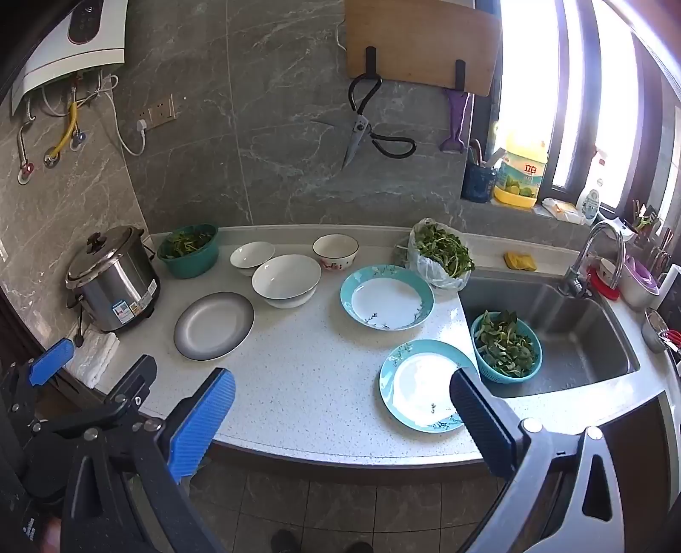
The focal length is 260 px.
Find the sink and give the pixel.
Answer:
[566,336]

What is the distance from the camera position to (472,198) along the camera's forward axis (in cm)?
63.5

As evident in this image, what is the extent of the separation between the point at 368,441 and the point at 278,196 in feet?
2.061

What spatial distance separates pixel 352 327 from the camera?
0.529 m

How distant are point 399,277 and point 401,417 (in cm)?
34.3

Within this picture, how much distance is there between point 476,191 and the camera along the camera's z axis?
0.619 metres

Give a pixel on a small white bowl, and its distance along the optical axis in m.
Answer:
(252, 257), 0.687 m

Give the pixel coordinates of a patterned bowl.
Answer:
[335, 252]

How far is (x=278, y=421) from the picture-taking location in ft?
1.249

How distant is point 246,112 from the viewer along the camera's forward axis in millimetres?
503

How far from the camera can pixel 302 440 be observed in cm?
35.6

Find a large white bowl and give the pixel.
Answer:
(286, 280)

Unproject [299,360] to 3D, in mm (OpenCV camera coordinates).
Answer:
(-79, 123, 474)

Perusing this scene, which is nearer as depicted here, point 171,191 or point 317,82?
point 317,82

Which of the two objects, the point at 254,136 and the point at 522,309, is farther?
the point at 522,309

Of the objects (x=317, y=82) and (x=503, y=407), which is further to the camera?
(x=317, y=82)

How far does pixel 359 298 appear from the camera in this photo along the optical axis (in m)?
0.577

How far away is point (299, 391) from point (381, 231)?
48.0 cm

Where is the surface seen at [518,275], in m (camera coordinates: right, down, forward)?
(0.570, -0.062, 0.691)

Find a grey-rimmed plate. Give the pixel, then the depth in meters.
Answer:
(214, 326), 0.545 meters

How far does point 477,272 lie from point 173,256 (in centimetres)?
90.7

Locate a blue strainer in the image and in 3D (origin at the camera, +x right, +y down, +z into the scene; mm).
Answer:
(507, 347), at (501, 158, 653)

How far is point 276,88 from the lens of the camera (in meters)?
0.461
